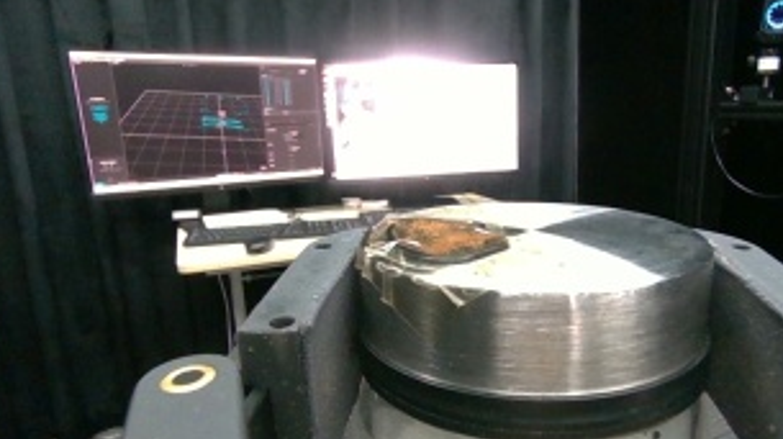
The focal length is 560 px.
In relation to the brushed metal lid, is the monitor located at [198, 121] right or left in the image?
left
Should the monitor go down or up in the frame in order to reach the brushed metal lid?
down
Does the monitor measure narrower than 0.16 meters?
no
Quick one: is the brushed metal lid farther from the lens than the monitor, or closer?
closer
